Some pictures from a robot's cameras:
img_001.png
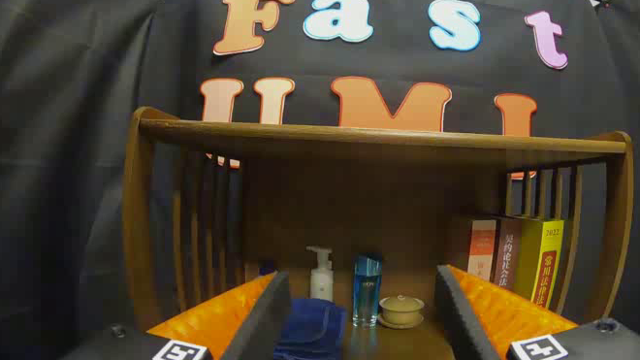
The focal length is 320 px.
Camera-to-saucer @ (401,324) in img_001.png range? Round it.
Around 21 inches.
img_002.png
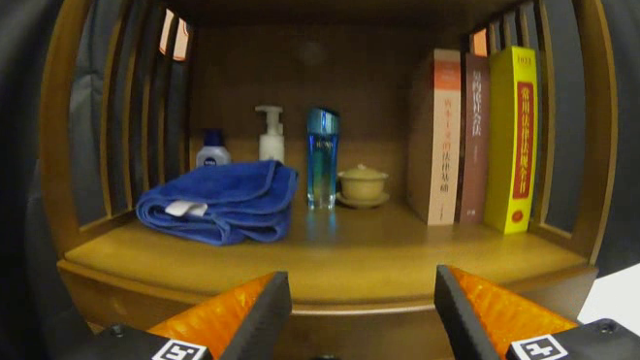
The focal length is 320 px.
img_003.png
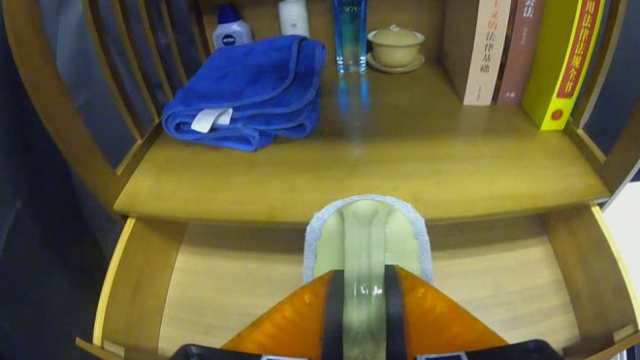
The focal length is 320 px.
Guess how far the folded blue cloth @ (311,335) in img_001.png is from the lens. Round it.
17 inches, roughly.
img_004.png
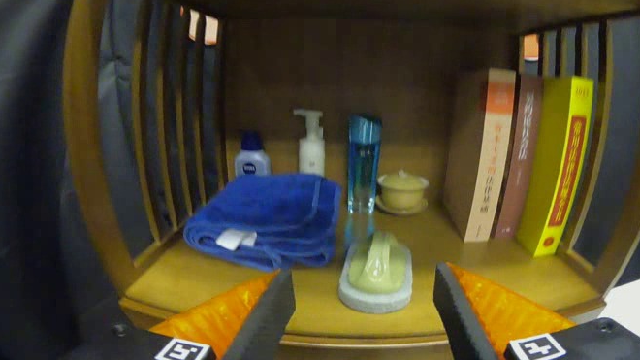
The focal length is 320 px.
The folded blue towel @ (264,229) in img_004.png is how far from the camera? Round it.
15 inches.
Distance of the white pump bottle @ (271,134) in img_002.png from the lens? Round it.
Close to 21 inches.
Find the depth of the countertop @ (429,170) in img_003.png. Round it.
Depth: 12 inches.
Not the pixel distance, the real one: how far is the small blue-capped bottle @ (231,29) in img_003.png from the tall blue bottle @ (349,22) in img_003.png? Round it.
About 7 inches.
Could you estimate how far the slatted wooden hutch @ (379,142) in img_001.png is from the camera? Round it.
Roughly 11 inches from the viewpoint.
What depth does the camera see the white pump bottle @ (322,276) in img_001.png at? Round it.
About 24 inches from the camera.
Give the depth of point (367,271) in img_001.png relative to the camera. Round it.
Close to 22 inches.
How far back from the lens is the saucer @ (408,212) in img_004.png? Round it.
It's about 20 inches away.
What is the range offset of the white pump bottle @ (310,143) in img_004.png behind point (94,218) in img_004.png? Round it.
The white pump bottle @ (310,143) in img_004.png sits 11 inches further back.
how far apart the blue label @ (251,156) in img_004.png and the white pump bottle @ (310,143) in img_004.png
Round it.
Roughly 4 inches in a straight line.
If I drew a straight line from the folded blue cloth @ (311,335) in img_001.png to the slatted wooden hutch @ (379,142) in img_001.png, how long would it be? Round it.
Somewhere around 14 inches.
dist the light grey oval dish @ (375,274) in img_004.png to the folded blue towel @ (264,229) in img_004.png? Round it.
Just about 6 inches.
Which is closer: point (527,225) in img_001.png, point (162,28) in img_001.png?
Point (527,225) in img_001.png is nearer the lens.
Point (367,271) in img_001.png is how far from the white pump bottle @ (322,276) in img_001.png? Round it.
That's roughly 4 inches.
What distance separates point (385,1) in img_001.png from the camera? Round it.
It's roughly 38 inches from the lens.
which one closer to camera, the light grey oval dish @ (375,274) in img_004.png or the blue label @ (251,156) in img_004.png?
The light grey oval dish, it seems.
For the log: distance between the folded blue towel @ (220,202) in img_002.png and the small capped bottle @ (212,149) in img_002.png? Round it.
That's roughly 8 inches.
